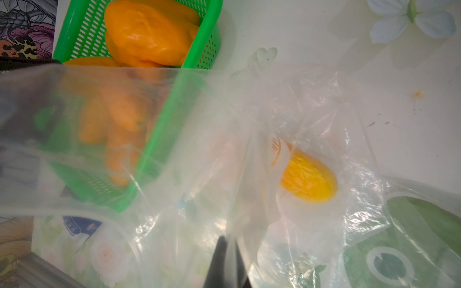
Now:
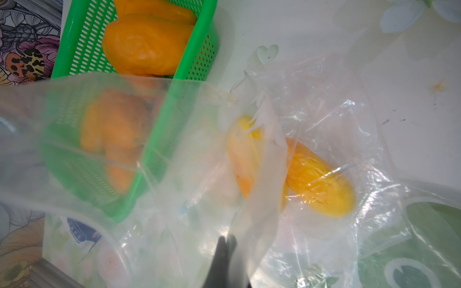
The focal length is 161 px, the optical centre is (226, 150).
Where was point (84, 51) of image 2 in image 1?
[84, 42]
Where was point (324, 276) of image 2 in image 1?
[312, 264]
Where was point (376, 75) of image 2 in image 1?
[365, 81]
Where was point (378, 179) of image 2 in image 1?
[363, 176]
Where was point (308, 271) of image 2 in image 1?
[298, 260]
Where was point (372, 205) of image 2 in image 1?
[358, 200]
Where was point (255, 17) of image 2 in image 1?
[256, 20]
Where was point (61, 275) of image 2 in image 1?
[51, 269]
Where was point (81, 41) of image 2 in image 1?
[81, 32]
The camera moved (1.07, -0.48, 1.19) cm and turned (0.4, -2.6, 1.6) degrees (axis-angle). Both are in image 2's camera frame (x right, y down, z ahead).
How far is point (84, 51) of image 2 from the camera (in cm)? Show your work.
Match in image 1: (84, 42)
Lens distortion: small, but non-square pixels can throw off triangulation
Estimated depth ≈ 30.0 cm
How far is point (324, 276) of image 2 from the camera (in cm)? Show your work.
Match in image 1: (312, 264)
Lens distortion: small, but non-square pixels can throw off triangulation
Estimated depth ≈ 22.3 cm
